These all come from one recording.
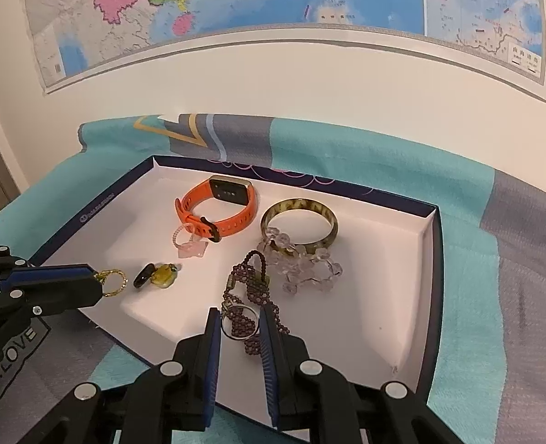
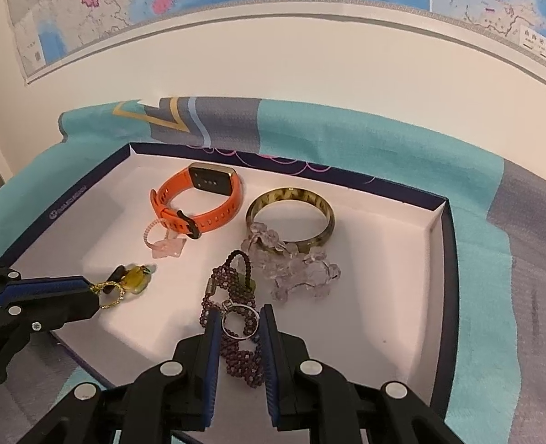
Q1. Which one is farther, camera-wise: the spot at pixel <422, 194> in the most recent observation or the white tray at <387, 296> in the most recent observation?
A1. The spot at pixel <422, 194> in the most recent observation, I'd say.

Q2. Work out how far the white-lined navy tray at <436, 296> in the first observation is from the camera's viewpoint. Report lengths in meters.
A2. Around 0.14 m.

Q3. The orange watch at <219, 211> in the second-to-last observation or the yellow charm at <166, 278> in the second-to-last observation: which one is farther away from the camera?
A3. That would be the orange watch.

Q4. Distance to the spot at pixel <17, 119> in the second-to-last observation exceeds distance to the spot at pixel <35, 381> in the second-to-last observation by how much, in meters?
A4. The spot at pixel <17, 119> in the second-to-last observation is 0.53 m farther back.

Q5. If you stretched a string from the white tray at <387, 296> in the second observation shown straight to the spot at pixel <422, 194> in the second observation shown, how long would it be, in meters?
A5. They're about 0.08 m apart.

